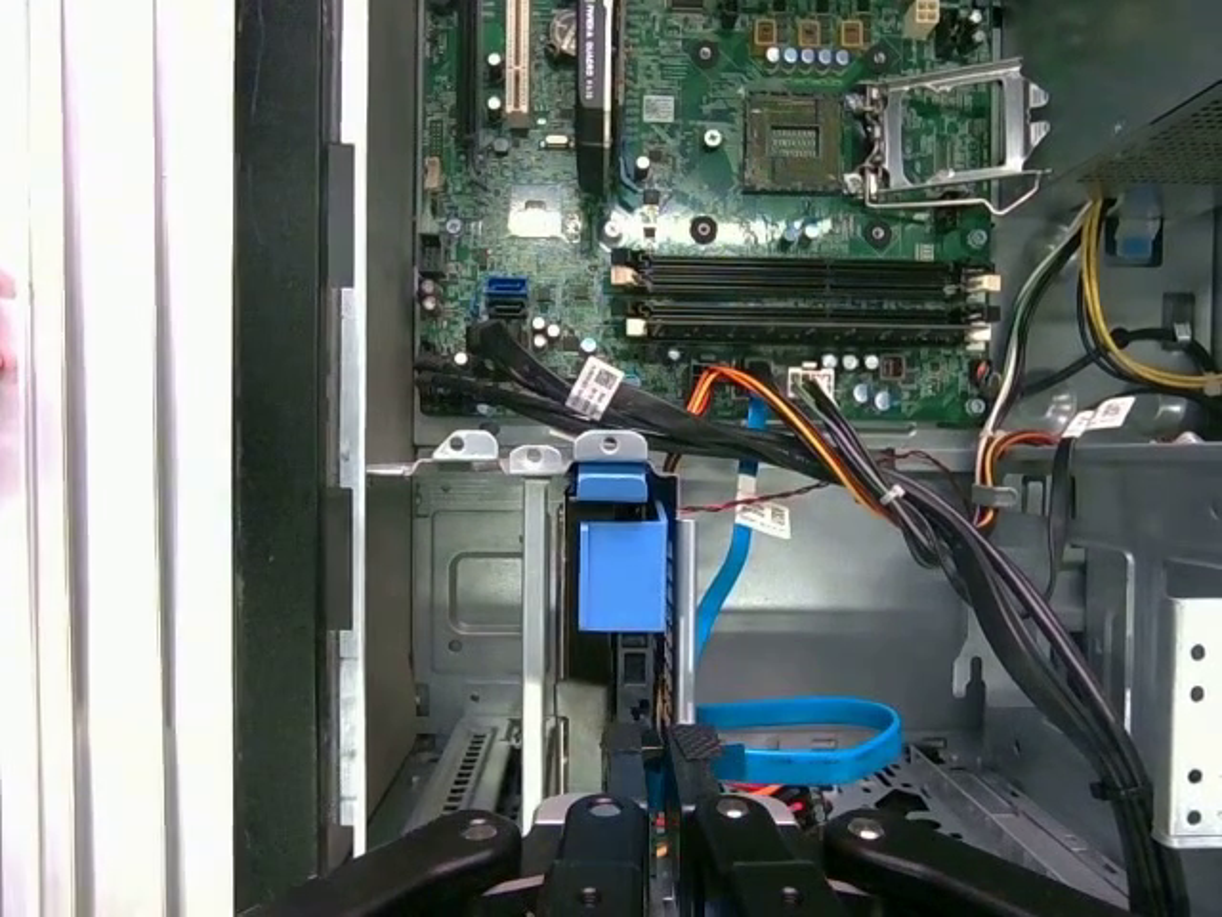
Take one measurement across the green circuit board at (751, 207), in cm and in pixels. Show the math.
Actual span: about 24.2 cm
Opposite edges: (423, 199), (988, 214)
Span in the image = sqrt((988 - 423)^2 + (214 - 199)^2) = 565 px
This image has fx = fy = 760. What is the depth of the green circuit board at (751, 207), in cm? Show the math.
Depth = focal length * actual span / span in the image = 760 * 24.2 / 565 = 32.6 cm
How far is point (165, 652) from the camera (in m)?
0.339
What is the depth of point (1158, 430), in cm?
32.0
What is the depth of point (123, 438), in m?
0.337
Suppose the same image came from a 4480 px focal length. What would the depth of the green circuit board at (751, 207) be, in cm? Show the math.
Depth = focal length * actual span / span in the image = 4480 * 24.2 / 565 = 191.9 cm
